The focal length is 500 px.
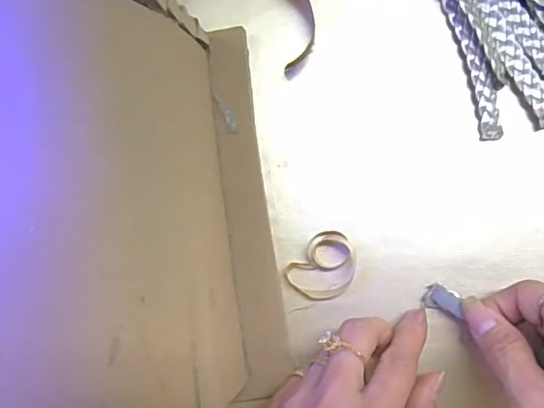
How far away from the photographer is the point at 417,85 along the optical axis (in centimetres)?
29.7

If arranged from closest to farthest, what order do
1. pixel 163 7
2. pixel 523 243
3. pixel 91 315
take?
1. pixel 91 315
2. pixel 163 7
3. pixel 523 243

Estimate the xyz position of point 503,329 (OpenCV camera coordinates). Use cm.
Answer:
(11.3, 6.1, 24.6)

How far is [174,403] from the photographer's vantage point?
207mm

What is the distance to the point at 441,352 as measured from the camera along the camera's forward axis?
0.280 metres

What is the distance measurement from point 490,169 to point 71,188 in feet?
0.726

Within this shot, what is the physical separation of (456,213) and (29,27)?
0.232m

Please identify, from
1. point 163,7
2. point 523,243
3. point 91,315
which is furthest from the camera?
point 523,243

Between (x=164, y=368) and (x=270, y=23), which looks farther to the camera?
(x=270, y=23)

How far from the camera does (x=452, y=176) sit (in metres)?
0.289

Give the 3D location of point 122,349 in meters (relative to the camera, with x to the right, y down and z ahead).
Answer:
(-0.057, 0.056, 0.192)

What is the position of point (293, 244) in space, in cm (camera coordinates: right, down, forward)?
(1.2, 2.3, 28.8)

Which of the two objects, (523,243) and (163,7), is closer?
(163,7)

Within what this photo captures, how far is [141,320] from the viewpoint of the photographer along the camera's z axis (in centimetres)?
20.0

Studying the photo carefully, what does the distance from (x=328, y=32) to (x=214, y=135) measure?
93mm

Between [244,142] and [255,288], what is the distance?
82 millimetres

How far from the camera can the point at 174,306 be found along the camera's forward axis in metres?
0.215

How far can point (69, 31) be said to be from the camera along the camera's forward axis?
205 mm

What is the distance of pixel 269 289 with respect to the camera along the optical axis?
0.938ft

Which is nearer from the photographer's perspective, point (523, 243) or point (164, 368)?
point (164, 368)

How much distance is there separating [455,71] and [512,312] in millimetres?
138

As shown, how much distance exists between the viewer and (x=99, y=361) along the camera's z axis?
0.619 feet

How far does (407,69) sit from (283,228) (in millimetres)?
120
